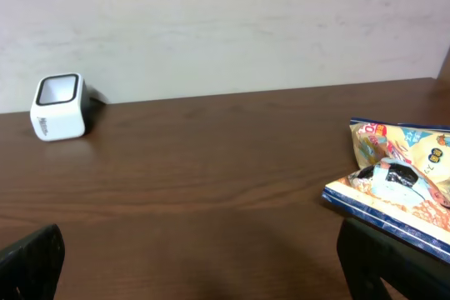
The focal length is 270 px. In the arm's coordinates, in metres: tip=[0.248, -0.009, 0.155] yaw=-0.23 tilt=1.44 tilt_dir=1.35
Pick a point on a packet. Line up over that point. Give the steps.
Packet: at (395, 192)
Where the gripper would land: below the picture
Error right in the picture ≈ 0.179 m
Error up in the picture ≈ 0.132 m
Picture right, in the arm's axes = (cos(yaw), sin(yaw)) = (cos(-0.23), sin(-0.23)) = (0.974, -0.228)
Picture up, in the arm's axes = (-sin(yaw), cos(yaw)) = (0.228, 0.974)
Move = error right · picture right + error up · picture up = 0.179 · (0.974, -0.228) + 0.132 · (0.228, 0.974) = (0.204, 0.088) m
Goal = tip + move = (0.248, -0.009) + (0.204, 0.088) = (0.452, 0.079) m
Length of the move = √(0.204² + 0.088²) = 0.222 m
Lined up before the move (within 0.02 m)? 0.222 ≥ 0.02, so no
